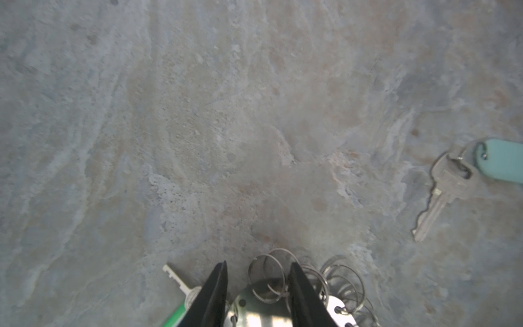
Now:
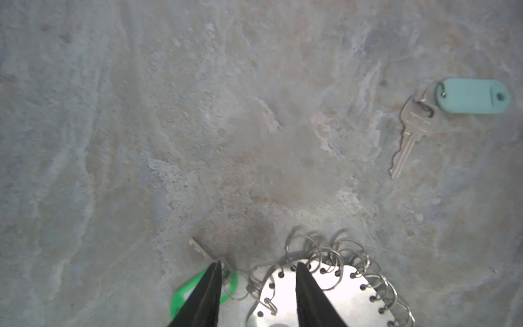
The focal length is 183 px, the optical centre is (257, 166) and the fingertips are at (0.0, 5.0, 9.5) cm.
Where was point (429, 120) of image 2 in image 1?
[464, 181]
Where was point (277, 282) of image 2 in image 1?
out of view
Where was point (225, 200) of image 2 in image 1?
[223, 231]
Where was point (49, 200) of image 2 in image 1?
[42, 198]
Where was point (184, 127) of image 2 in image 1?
[193, 145]
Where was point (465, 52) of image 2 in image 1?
[512, 113]
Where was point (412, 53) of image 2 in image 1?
[451, 105]
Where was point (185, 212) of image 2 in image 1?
[178, 237]
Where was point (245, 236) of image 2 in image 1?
[238, 276]
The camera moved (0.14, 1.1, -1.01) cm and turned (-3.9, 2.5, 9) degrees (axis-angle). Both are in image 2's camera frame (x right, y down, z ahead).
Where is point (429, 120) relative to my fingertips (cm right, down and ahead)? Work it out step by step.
Same point in image 1: (464, 181)
Lens distortion: small, but non-square pixels can throw off triangulation
Estimated depth ≈ 12.2 cm
Right of the camera ≈ 11.4 cm
Down from the camera ≈ -2.9 cm
Offset = (right, down, depth) - fingertips = (11.4, -2.9, 12.2) - (0.0, 5.0, 9.5) = (11.4, -7.9, 2.7) cm
Would the fingertips close on that exact spot? no
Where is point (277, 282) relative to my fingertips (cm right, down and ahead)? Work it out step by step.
Same point in image 1: out of view, so can't triangulate
Estimated depth ≈ 12.2 cm
Right of the camera ≈ 1.3 cm
Down from the camera ≈ 7.3 cm
Offset = (right, down, depth) - fingertips = (1.3, 7.3, 12.2) - (0.0, 5.0, 9.5) = (1.3, 2.3, 2.7) cm
Would the fingertips close on that exact spot? no
